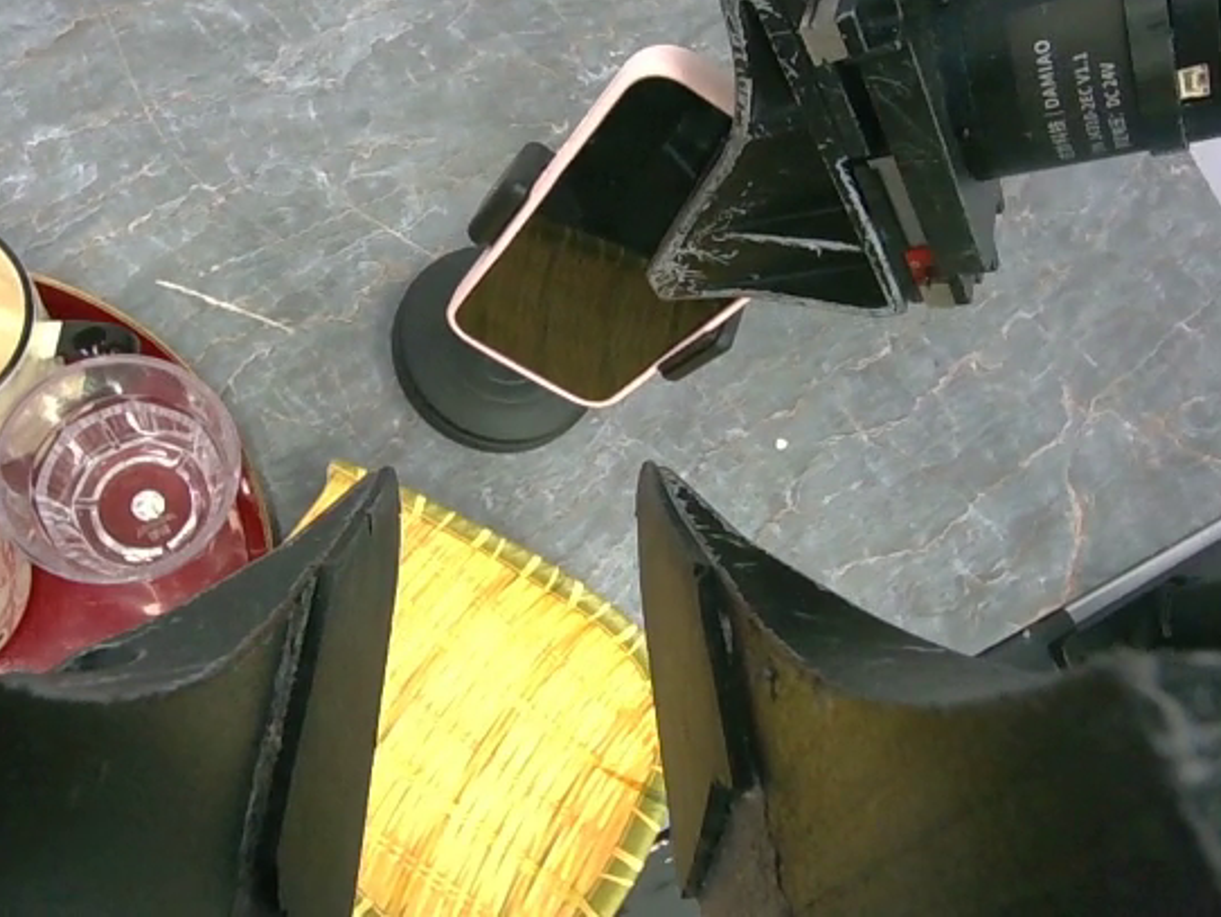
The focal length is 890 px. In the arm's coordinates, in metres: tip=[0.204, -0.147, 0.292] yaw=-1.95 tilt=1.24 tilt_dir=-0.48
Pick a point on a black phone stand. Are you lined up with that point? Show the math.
Black phone stand: pixel (462, 393)
Spot straight below the gripper: (361, 621)
Offset right in the picture ≈ 0.043 m
Offset up in the picture ≈ 0.111 m
Picture right, in the arm's axes = (cos(yaw), sin(yaw)) = (cos(-1.95), sin(-1.95)) = (-0.370, -0.929)
Picture up, in the arm's axes = (-sin(yaw), cos(yaw)) = (0.929, -0.370)
Move = offset right × picture right + offset up × picture up = 0.043 × (-0.370, -0.929) + 0.111 × (0.929, -0.370) = (0.087, -0.081) m
Goal = tip + move = (0.204, -0.147) + (0.087, -0.081) = (0.291, -0.228) m
Length of the move = √(0.087² + (-0.081)²) = 0.119 m
Lined up (within 0.02 m)? 0.119 ≥ 0.02, so no
